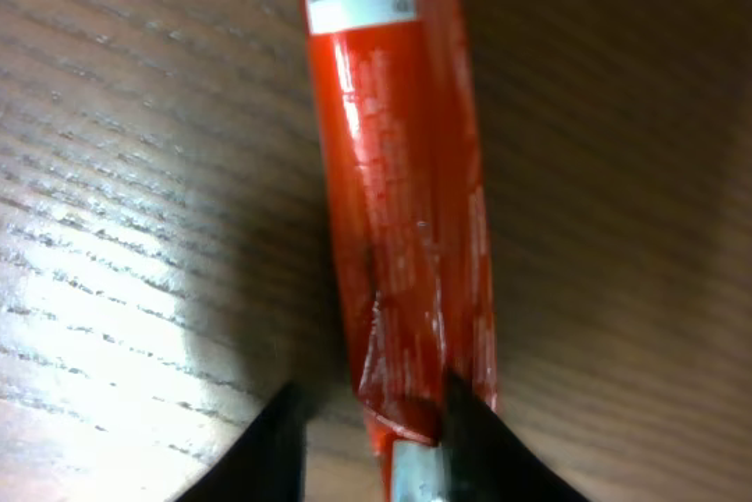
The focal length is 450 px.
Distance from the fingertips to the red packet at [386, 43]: 7.1 cm.
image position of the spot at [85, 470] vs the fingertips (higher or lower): Lower.
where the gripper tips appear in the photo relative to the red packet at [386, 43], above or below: Below.
